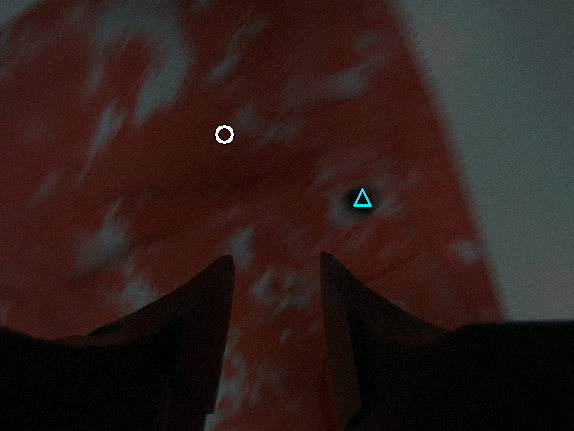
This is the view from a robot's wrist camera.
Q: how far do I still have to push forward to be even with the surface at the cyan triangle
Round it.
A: 0.06 metres
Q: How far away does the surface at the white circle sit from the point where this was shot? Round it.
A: 0.22 metres
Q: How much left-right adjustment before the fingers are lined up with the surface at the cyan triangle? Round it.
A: Right by 0.05 metres
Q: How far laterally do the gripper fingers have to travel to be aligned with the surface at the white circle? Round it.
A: Left by 0.03 metres
